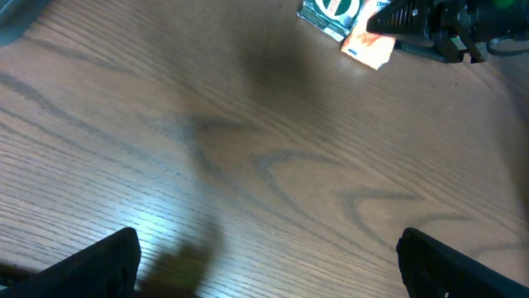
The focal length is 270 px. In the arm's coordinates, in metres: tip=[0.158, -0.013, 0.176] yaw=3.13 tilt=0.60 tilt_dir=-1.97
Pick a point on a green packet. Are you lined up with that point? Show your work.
Green packet: pixel (329, 13)
Spot straight below the gripper: (219, 198)
Error right in the image ~ 0.112 m
Error up in the image ~ 0.199 m
Image right, in the arm's axes = (cos(yaw), sin(yaw)) = (cos(3.13), sin(3.13)) = (-1.000, 0.012)
Image up, in the arm's axes = (-sin(yaw), cos(yaw)) = (-0.012, -1.000)
Move = error right * image right + error up * image up = 0.112 * (-1.000, 0.012) + 0.199 * (-0.012, -1.000) = (-0.114, -0.198) m
Goal = tip + move = (0.158, -0.013) + (-0.114, -0.198) = (0.044, -0.211) m
Distance to move = sqrt((-0.114)**2 + (-0.198)**2) = 0.228 m
Lined up (within 0.02 m)? 0.228 >= 0.02, so no
